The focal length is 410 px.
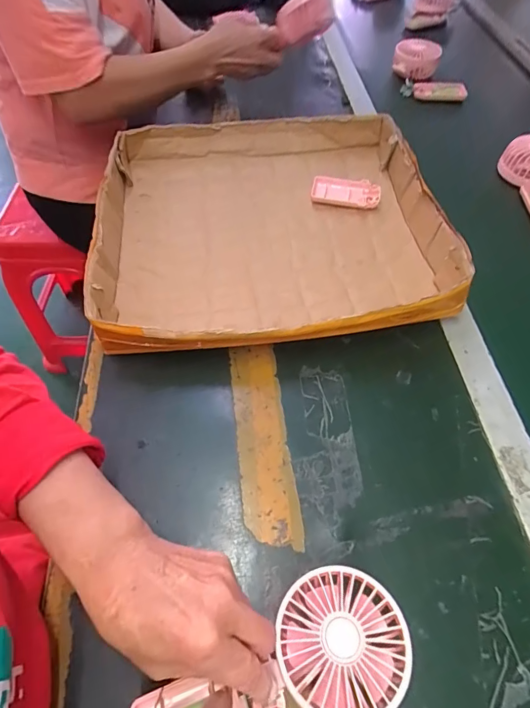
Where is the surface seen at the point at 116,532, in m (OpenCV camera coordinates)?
(-0.094, 0.113, 0.257)

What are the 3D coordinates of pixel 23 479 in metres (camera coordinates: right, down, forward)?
(-0.154, 0.080, 0.258)

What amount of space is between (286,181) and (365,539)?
482 mm

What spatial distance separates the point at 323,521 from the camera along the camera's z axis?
35.2cm

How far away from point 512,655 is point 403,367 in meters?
0.250

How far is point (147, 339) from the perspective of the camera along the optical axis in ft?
1.301

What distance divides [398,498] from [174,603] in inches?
8.58

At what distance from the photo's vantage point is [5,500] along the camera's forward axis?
25.8 cm

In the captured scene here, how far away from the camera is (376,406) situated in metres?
0.410

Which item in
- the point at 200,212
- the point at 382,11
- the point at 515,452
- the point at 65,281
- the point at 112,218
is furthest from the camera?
the point at 65,281

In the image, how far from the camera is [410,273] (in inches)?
19.52

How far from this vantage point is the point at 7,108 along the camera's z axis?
2.046 ft

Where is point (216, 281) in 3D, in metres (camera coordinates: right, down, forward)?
(-0.059, -0.088, 0.492)

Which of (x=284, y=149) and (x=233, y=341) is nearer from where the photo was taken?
(x=233, y=341)

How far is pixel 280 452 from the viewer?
38.5cm

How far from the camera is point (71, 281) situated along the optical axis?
1.250 meters

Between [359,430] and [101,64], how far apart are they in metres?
0.574

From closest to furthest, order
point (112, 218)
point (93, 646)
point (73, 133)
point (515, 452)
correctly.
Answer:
point (93, 646), point (515, 452), point (112, 218), point (73, 133)

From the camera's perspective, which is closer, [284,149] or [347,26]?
[284,149]

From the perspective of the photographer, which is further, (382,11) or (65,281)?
(65,281)

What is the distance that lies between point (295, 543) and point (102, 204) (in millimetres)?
420

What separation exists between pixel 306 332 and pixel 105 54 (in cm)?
47.5

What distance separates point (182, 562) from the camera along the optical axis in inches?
9.96
